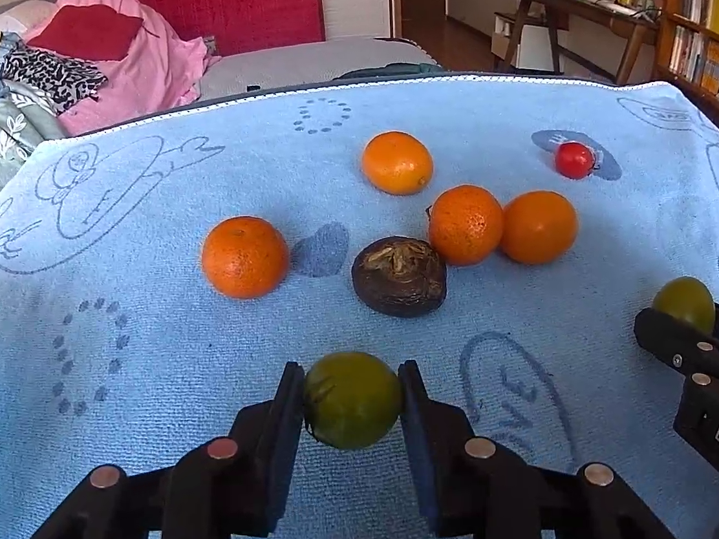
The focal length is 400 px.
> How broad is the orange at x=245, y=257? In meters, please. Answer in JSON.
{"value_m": 0.039}
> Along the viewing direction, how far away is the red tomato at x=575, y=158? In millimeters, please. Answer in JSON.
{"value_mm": 223}
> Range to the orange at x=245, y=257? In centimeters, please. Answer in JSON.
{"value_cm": 16.3}
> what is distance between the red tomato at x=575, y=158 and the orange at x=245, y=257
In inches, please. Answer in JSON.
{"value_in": 8.3}
